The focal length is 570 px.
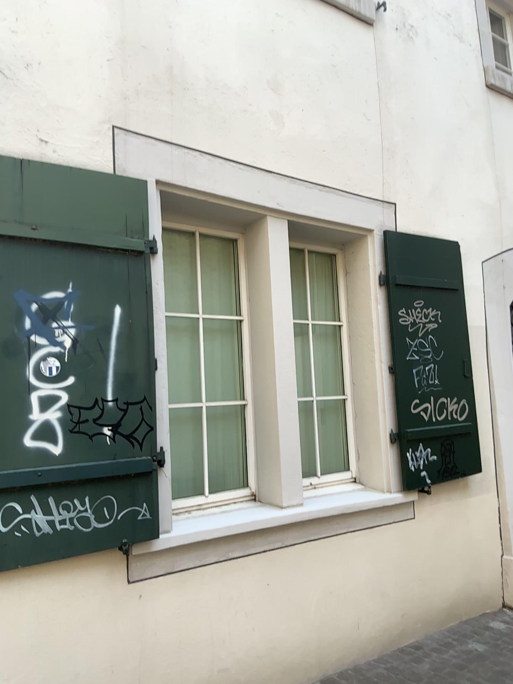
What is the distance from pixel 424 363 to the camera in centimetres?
383

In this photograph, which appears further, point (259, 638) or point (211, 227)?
point (211, 227)

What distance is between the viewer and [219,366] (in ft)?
10.9

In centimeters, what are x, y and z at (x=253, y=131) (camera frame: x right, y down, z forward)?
(-2, -118, 321)

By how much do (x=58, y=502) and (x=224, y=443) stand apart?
3.88 feet

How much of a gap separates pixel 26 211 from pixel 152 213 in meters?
0.60

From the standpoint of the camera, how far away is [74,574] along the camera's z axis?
93.1 inches

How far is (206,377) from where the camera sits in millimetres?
3230

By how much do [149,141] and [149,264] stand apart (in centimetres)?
63

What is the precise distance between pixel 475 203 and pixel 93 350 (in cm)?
332

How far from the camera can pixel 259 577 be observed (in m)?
2.94

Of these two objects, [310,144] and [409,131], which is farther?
[409,131]

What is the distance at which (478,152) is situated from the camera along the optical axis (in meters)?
4.58

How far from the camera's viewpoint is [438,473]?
3891 mm

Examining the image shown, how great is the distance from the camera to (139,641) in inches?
98.5

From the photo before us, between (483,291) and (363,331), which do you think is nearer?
(363,331)

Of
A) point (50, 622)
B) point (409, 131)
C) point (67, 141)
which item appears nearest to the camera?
point (50, 622)

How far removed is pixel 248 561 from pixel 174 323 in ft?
4.26

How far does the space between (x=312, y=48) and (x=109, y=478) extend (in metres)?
2.83

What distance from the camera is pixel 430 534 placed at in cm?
380

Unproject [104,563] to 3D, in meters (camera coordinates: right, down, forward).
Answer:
(-0.66, 0.96, 2.44)

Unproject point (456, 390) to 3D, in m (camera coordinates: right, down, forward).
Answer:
(1.41, 0.35, 4.03)

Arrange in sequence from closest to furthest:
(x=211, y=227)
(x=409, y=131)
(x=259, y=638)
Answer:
1. (x=259, y=638)
2. (x=211, y=227)
3. (x=409, y=131)
